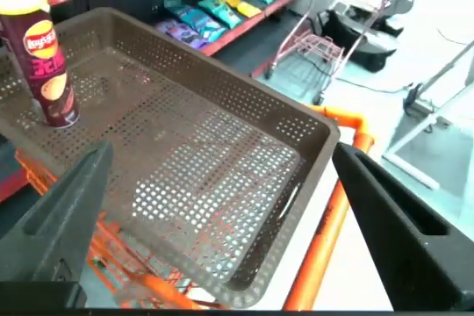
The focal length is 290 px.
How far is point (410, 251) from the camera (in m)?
0.076
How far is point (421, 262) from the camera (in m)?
0.072
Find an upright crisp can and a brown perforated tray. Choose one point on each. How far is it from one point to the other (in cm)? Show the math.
Upright crisp can: pixel (39, 66), depth ≈ 36.0 cm
Brown perforated tray: pixel (189, 105), depth ≈ 52.9 cm
Difference in the image plane ≈ 18.0 cm
Depth difference = 52.9 - 36.0 = 16.9 cm
Total distance = sqrt(difference in the image plane^2 + depth difference^2) = sqrt(18.0^2 + 16.9^2) = 24.7 cm
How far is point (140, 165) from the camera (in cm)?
44.3
